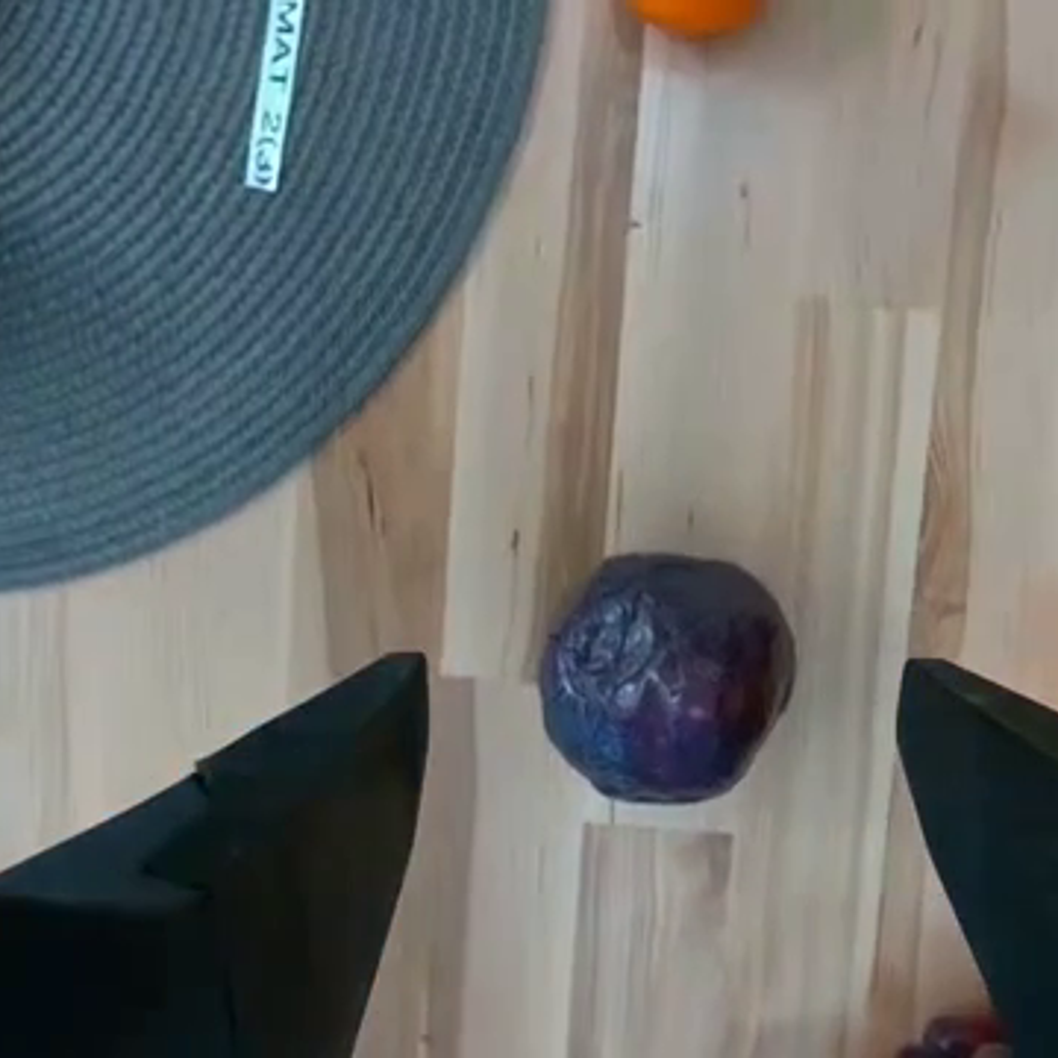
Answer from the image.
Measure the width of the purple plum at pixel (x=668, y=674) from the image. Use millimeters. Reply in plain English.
The purple plum at pixel (x=668, y=674) is approximately 62 millimeters in width.

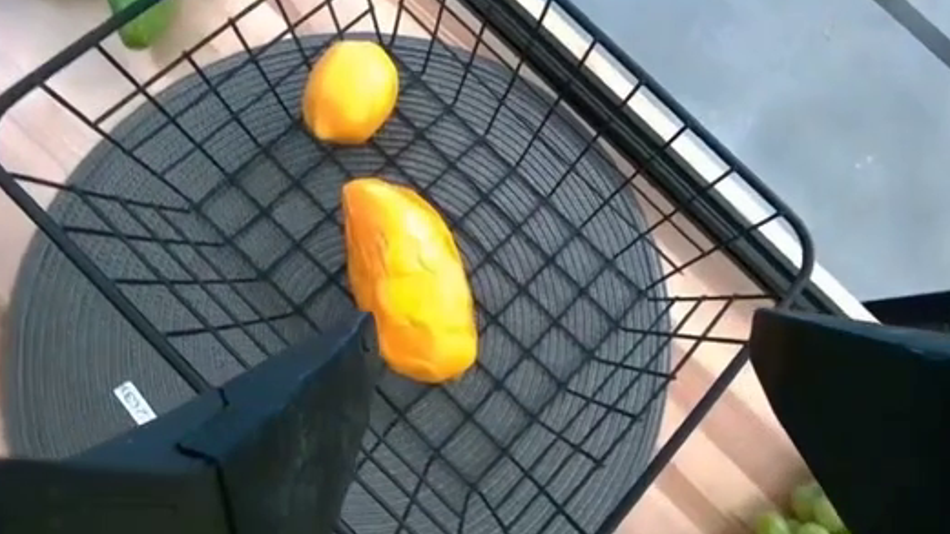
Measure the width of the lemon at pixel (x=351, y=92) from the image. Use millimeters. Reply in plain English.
The lemon at pixel (x=351, y=92) is approximately 53 millimeters in width.

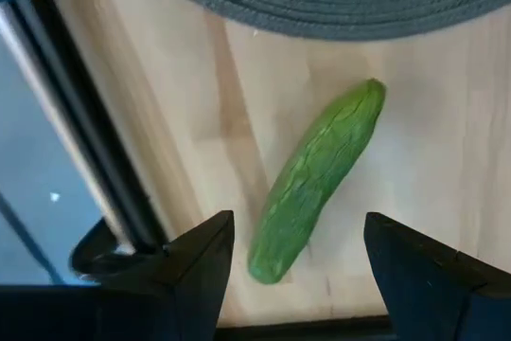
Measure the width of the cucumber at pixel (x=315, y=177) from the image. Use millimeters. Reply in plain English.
The cucumber at pixel (x=315, y=177) is approximately 33 millimeters in width.

